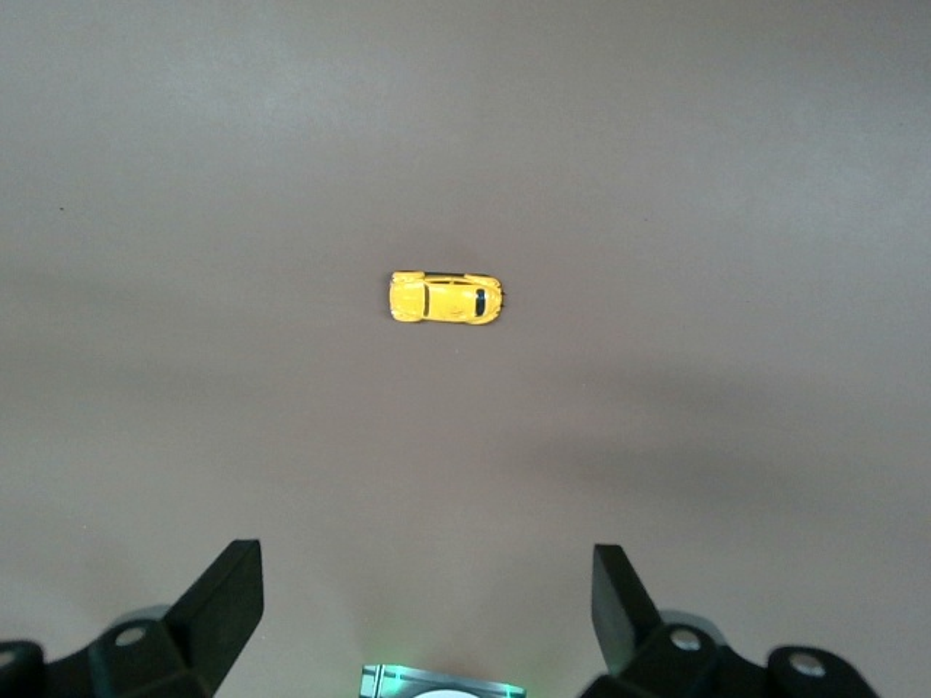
wrist cam up-down from the gripper axis to the car	0.064 m up.
the car forward offset from the jaw tips along the approach axis	0.366 m.
